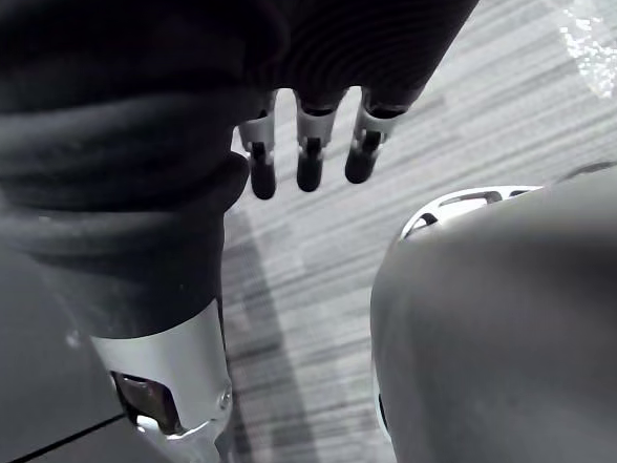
Compared with the spot at <128, 337>, the spot at <584, 46> is farther from the lens by 0.440 meters.
The camera sees the spot at <528, 382> at a depth of 0.103 meters.
Along the camera's viewing axis, the spot at <25, 0> is 0.036 meters out.
The spot at <345, 269> is at a depth of 0.619 meters.
Looking through the camera, the spot at <296, 426> is about 0.628 meters away.
The direct distance between the spot at <128, 337> and the spot at <528, 382> works out to 0.119 meters.
The range from the camera to the spot at <583, 148> is 0.500 meters.
The actual distance between the spot at <25, 0> and the spot at <296, 426> is close to 0.726 meters.
